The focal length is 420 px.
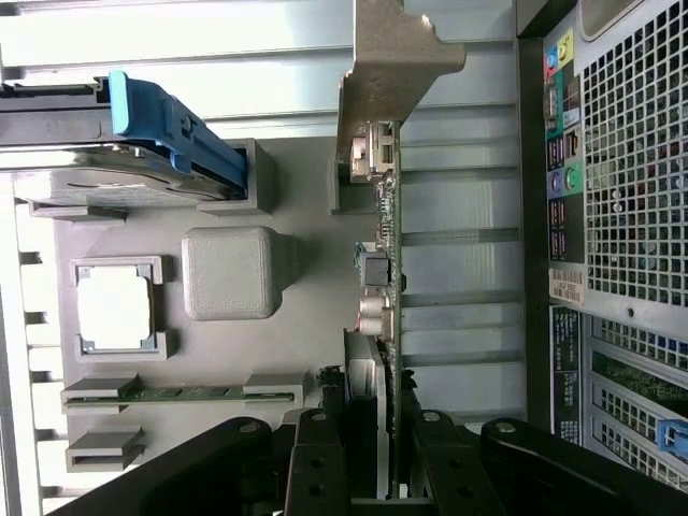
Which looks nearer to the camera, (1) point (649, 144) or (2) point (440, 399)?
(1) point (649, 144)

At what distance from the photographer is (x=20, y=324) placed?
0.280m

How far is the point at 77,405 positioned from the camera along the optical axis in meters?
0.247

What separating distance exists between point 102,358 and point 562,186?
29.2 centimetres

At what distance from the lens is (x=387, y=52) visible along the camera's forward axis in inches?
3.41

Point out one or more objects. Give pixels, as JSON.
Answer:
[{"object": "bracket", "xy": [392, 65]}]

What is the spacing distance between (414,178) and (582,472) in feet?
0.688

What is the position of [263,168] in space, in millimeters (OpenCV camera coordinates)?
(-45, -55, 243)

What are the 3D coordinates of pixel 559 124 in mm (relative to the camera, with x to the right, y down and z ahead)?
(122, -78, 235)

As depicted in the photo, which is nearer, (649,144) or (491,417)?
(649,144)

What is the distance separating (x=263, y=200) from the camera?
0.241 meters

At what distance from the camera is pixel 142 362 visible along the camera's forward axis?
0.272 metres

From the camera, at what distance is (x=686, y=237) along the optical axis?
0.152 metres

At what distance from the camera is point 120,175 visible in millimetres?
150

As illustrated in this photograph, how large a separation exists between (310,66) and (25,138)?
7.38 inches

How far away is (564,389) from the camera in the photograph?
260 millimetres

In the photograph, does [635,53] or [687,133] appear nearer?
[687,133]

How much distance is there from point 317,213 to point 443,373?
0.133 meters
